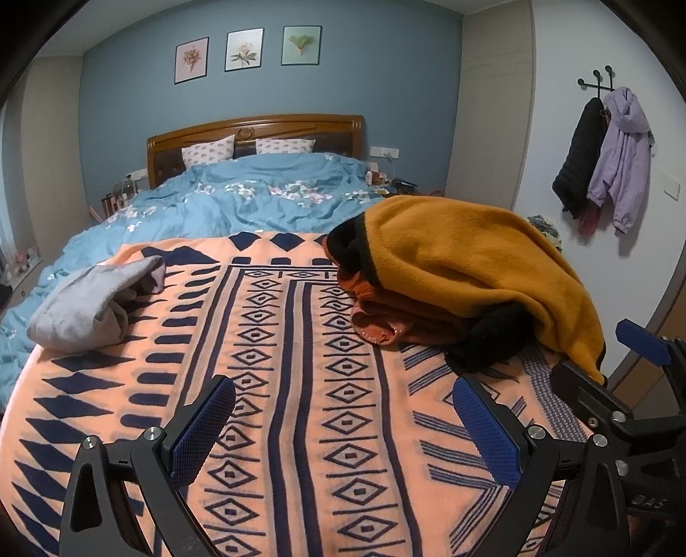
Depth reading at the patterned blanket at pixel (291,385)? A rough figure will do.
24 centimeters
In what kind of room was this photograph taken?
The photograph was taken in a bedroom.
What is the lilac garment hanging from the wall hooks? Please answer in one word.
Jacket
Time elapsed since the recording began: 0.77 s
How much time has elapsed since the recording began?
0.77 seconds
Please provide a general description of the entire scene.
A bed with blue floral bedding and a peach and navy patterned blanket fills most of the view, with a grey folded garment and a mustard-coloured heap of fabric resting on it. Behind the bed are a wooden headboard and a blue wall with three framed pictures, while outerwear hangs from hooks on the right. Black gripper parts with blue pads are visible in the foreground.
